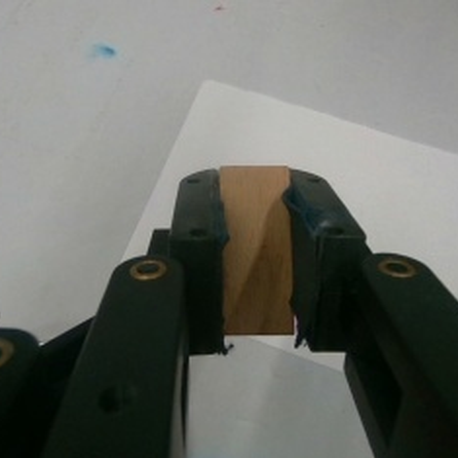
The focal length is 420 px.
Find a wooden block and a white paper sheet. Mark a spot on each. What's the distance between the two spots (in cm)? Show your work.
Wooden block: at (252, 186), depth ~ 10.1 cm
White paper sheet: at (439, 205), depth ~ 17.7 cm
Difference in the image plane ~ 8.3 cm
Depth difference = 17.7 - 10.1 = 7.6 cm
Distance = sqrt(difference in the image plane**2 + depth difference**2) = sqrt(8.3**2 + 7.6**2) = 11.3 cm
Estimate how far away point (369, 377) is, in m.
0.078
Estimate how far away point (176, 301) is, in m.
0.070
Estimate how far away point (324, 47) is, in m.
0.200
